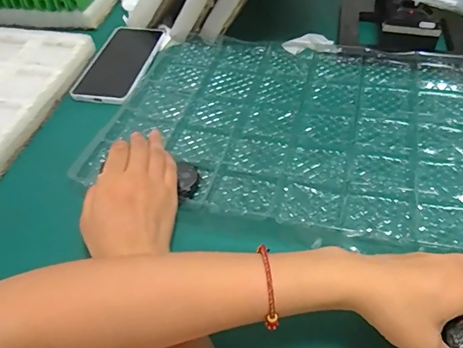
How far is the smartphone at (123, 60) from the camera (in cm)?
59.1
